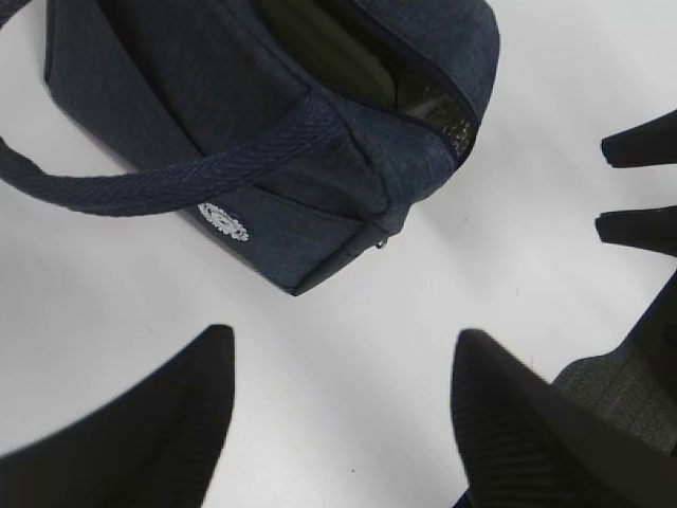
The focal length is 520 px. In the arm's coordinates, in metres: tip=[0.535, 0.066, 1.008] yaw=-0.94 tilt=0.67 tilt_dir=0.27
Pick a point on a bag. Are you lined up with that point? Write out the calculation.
Bag: pixel (292, 122)
Spot straight below the gripper: (248, 378)
Gap right in the picture ≈ -0.013 m (as if seen from straight overhead; perspective puts the point's pixel right of the landing spot)
Gap up in the picture ≈ 0.076 m
Picture right, in the arm's axes = (cos(yaw), sin(yaw)) = (cos(-0.94), sin(-0.94)) = (0.590, -0.808)
Picture up, in the arm's axes = (-sin(yaw), cos(yaw)) = (0.808, 0.590)
Move = gap right · picture right + gap up · picture up = -0.013 · (0.590, -0.808) + 0.076 · (0.808, 0.590) = (0.054, 0.055) m
New position = tip + move = (0.535, 0.066) + (0.054, 0.055) = (0.589, 0.121) m
Length of the move = √(0.054² + 0.055²) = 0.077 m
Lined up (within 0.02 m)? 0.077 ≥ 0.02, so no
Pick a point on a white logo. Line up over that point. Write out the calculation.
White logo: pixel (222, 221)
Spot straight below the gripper: (248, 378)
Gap right in the picture ≈ -0.026 m
Gap up in the picture ≈ 0.081 m
Picture right, in the arm's axes = (cos(yaw), sin(yaw)) = (cos(-0.94), sin(-0.94)) = (0.590, -0.808)
Picture up, in the arm's axes = (-sin(yaw), cos(yaw)) = (0.808, 0.590)
Move = gap right · picture right + gap up · picture up = -0.026 · (0.590, -0.808) + 0.081 · (0.808, 0.590) = (0.050, 0.069) m
New position = tip + move = (0.535, 0.066) + (0.050, 0.069) = (0.585, 0.135) m
Length of the move = √(0.050² + 0.069²) = 0.085 m
Lined up to begin with (within 0.02 m)? 0.085 ≥ 0.02, so no
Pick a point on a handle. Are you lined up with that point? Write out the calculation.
Handle: pixel (180, 185)
Spot straight below the gripper: (248, 378)
Gap right in the picture ≈ -0.043 m
Gap up in the picture ≈ 0.054 m
Picture right, in the arm's axes = (cos(yaw), sin(yaw)) = (cos(-0.94), sin(-0.94)) = (0.590, -0.808)
Picture up, in the arm's axes = (-sin(yaw), cos(yaw)) = (0.808, 0.590)
Move = gap right · picture right + gap up · picture up = -0.043 · (0.590, -0.808) + 0.054 · (0.808, 0.590) = (0.018, 0.067) m
New position = tip + move = (0.535, 0.066) + (0.018, 0.067) = (0.553, 0.133) m
Length of the move = √(0.018² + 0.067²) = 0.069 m
Lined up (within 0.02 m)? 0.069 ≥ 0.02, so no
